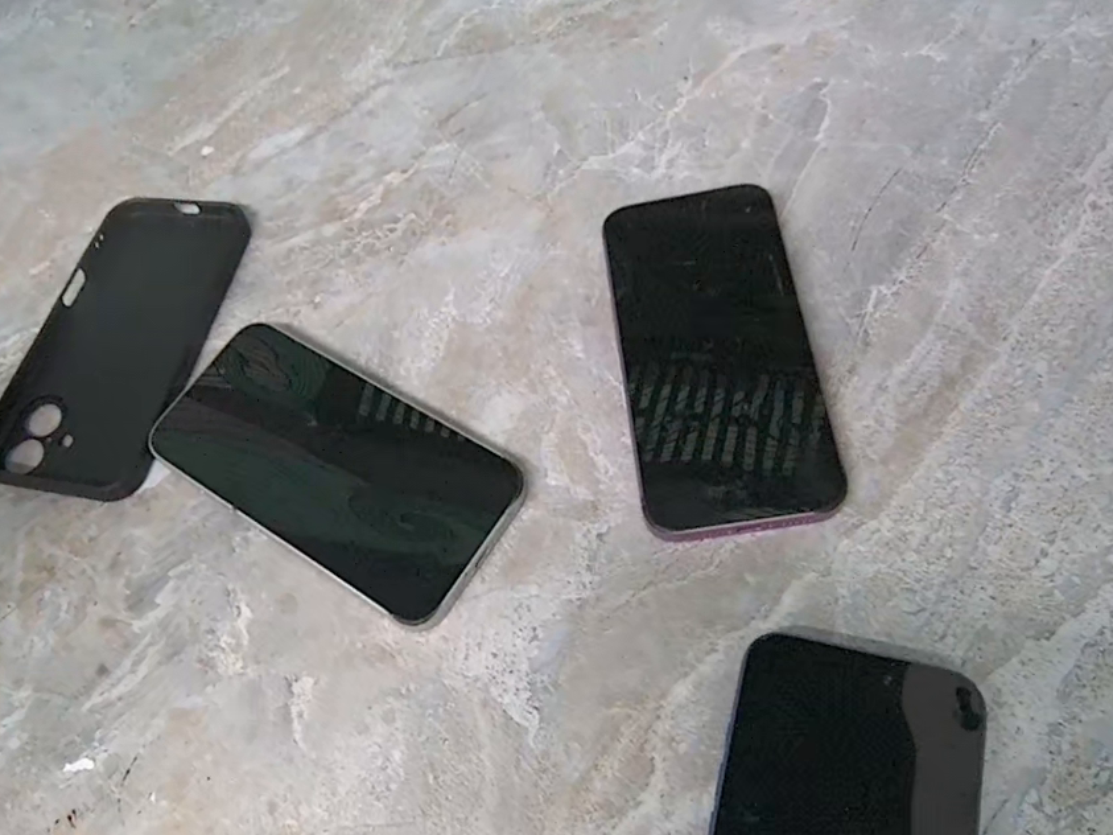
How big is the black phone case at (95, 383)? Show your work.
Real span: about 15.1 cm
Opposite edges: (46, 492), (178, 200)
Span in pixels = sqrt((178 - 46)^2 + (492 - 200)^2) = 320 px
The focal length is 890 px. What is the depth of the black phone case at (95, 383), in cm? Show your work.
Depth = focal length * real span / span in pixels = 890 * 15.1 / 320 = 42.0 cm
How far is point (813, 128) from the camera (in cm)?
39.7
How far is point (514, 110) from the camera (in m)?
0.433
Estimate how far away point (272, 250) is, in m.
0.417
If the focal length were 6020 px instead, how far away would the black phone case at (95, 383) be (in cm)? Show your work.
Depth = focal length * real span / span in pixels = 6020 * 15.1 / 320 = 284.1 cm
